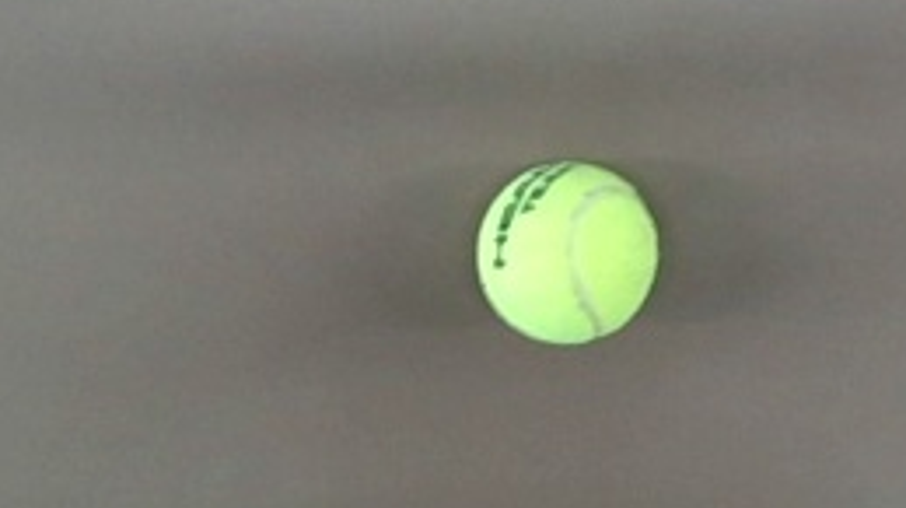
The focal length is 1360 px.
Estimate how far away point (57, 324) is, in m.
0.534
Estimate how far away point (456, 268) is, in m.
0.530
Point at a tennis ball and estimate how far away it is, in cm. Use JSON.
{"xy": [564, 246], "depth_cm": 47.1}
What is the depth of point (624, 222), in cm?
48.2
